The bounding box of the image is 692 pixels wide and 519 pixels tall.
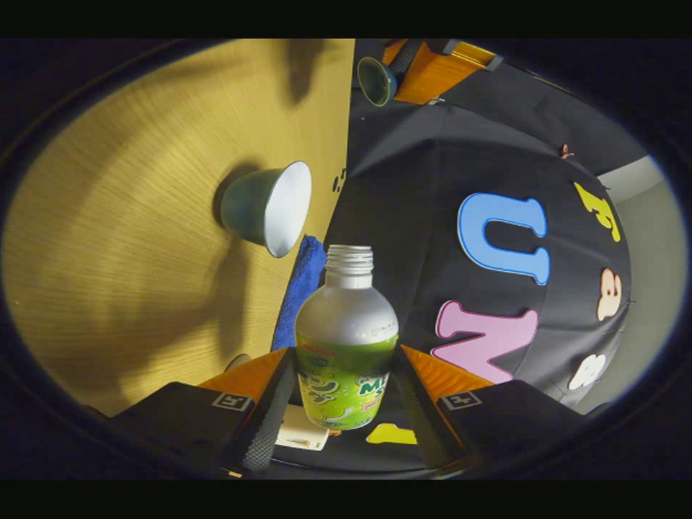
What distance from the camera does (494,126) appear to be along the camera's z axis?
1.405ft

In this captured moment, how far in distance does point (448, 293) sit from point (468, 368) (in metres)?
0.235

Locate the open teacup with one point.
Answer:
(267, 206)

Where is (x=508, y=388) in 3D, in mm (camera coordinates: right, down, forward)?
(70, 62, 64)

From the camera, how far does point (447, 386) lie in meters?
0.082

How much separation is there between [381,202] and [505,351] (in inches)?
22.80

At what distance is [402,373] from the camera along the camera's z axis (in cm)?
11.1

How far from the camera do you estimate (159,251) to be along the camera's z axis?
87 millimetres

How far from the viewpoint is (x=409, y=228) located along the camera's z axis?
0.578m

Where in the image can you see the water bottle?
[347,339]

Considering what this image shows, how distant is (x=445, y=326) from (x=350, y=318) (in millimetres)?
476

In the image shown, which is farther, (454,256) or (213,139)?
(454,256)

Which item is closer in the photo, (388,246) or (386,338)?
(386,338)

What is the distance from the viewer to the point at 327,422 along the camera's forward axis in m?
0.133

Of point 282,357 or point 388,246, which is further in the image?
point 388,246

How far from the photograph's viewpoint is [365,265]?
124 millimetres

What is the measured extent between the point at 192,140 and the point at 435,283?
555mm

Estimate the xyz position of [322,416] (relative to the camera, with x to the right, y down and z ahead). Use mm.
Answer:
(-17, 133, 133)

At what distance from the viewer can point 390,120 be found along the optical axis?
20.80 inches
